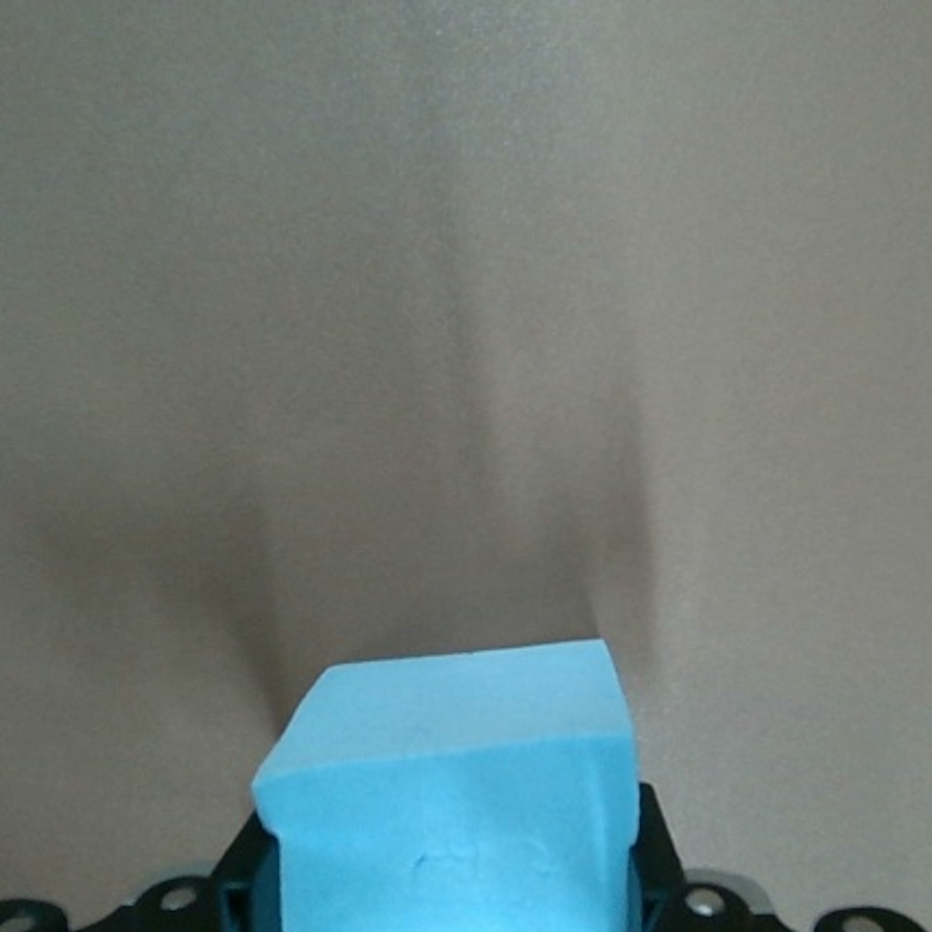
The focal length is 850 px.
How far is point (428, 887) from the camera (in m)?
0.13
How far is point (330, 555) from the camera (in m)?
0.18
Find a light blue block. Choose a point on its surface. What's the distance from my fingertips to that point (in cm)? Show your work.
Where the fingertips would meet: pixel (462, 853), depth ~ 16.4 cm
Light blue block: pixel (448, 797), depth ~ 12.7 cm
Forward = object depth - fingertip depth = 12.7 - 16.4 = -3.7 cm
Right of the fingertips ~ 0.0 cm
Down from the fingertips ~ -2.2 cm
Total distance = sqrt(forward**2 + right**2 + down**2) = sqrt((-3.7)**2 + 0.0**2 + (-2.2)**2) = 4.3 cm
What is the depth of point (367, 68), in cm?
16.4
